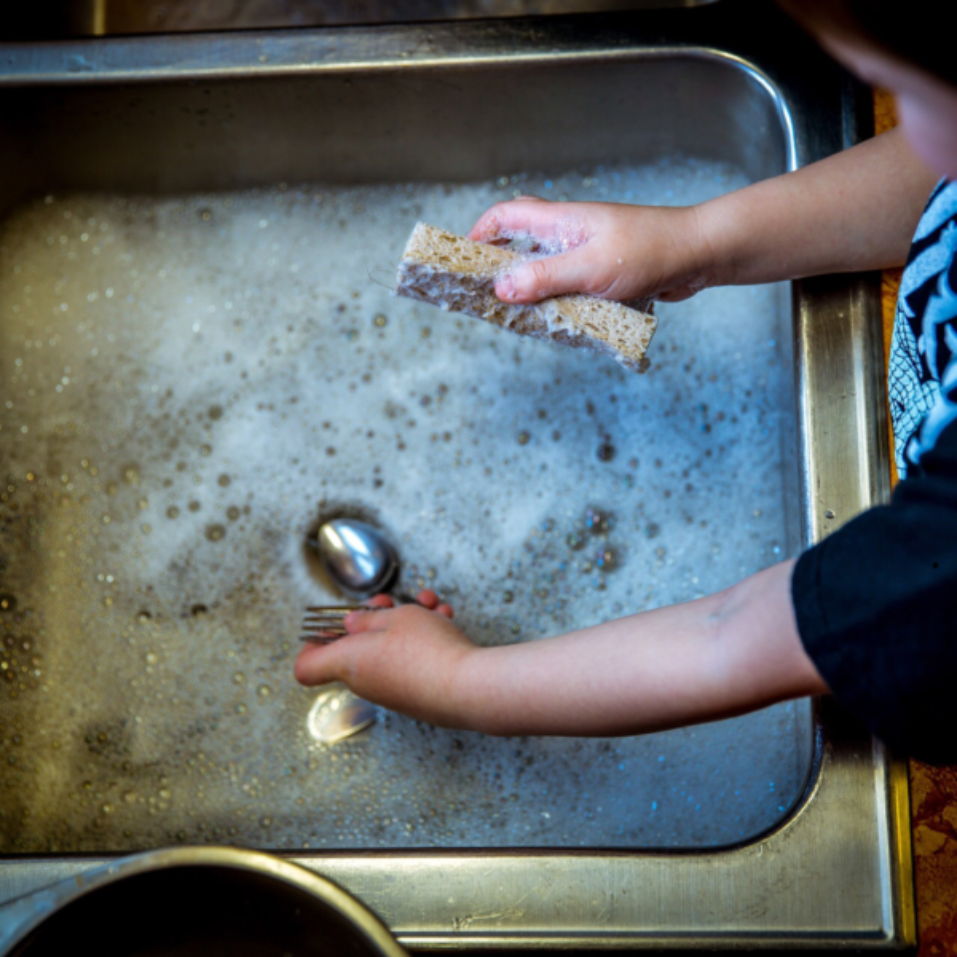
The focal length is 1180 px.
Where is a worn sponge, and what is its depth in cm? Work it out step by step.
Pixel: (546, 319)
Opposite edges: (402, 255), (645, 345)
Span in the image = √((645 − 402)² + (345 − 255)²) = 259 px
Actual span ≈ 11.0 cm
Distance = focal length × actual span ÷ span in the image = 1180 × 11.0 ÷ 259 = 50.1 cm
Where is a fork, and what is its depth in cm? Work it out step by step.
Pixel: (327, 622)
Opposite edges: (300, 635), (367, 605)
Span in the image = √((367 − 300)² + (635 − 605)²) = 73 px
Actual span ≈ 3.7 cm
Distance = focal length × actual span ÷ span in the image = 1180 × 3.7 ÷ 73 = 59.8 cm
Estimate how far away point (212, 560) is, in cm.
61.3
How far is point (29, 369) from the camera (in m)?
0.636
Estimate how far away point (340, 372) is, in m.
0.634
